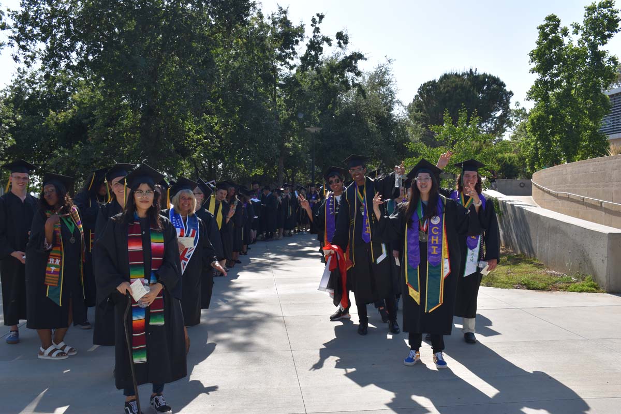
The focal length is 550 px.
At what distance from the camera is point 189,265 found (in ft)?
18.7

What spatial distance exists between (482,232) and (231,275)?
6481 millimetres

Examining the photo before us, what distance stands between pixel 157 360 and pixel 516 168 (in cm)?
4488

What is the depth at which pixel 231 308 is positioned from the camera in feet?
25.4

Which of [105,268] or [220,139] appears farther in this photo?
[220,139]

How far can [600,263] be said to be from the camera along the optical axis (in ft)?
27.2

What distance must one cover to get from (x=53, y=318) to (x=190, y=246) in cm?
156

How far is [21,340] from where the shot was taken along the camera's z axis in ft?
20.4

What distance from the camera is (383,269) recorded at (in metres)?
6.35

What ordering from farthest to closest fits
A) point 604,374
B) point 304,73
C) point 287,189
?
point 304,73, point 287,189, point 604,374

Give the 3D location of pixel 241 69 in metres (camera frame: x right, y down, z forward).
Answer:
(-2.47, -4.96, 19.86)

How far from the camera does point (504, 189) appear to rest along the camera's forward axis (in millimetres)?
37938

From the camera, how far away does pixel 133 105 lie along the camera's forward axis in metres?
18.3

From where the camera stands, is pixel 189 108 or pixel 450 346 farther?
pixel 189 108

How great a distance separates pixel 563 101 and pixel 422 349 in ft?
59.1

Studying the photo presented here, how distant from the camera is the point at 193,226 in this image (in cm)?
560

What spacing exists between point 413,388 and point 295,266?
7.46m

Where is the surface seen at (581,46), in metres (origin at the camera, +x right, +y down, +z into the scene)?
(10.20, -6.02, 20.75)

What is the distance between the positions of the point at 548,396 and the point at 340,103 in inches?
1210

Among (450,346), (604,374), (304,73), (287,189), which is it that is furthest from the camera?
(304,73)

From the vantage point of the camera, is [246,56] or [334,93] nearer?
[246,56]

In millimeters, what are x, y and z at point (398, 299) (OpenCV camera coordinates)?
(1240, 1306, 7809)

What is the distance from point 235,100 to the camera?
19344 mm
